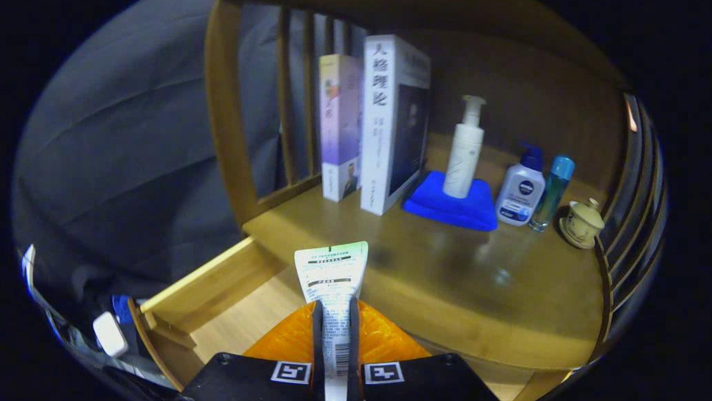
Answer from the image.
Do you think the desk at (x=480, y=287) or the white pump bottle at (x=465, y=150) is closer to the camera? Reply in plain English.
In the comparison between the desk at (x=480, y=287) and the white pump bottle at (x=465, y=150), the closer to the camera is the desk.
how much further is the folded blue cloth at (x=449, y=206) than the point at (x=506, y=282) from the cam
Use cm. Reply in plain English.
The difference in camera distance, the folded blue cloth at (x=449, y=206) minus the point at (x=506, y=282), is 10 cm.
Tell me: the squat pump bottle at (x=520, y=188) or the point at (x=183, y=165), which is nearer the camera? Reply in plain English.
Depth-wise, of the squat pump bottle at (x=520, y=188) and the point at (x=183, y=165), the nearer is the squat pump bottle at (x=520, y=188).
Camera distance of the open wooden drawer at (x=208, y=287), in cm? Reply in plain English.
In camera coordinates, the open wooden drawer at (x=208, y=287) has a depth of 21 cm.
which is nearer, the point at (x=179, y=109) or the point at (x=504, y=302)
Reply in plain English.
Of the point at (x=179, y=109) and the point at (x=504, y=302), nearest the camera position is the point at (x=504, y=302).
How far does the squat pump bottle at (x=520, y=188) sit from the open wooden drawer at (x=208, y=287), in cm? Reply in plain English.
The distance from the open wooden drawer at (x=208, y=287) to the squat pump bottle at (x=520, y=188) is 43 cm.
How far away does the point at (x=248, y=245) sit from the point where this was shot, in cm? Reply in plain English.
The depth at the point at (x=248, y=245) is 25 cm.
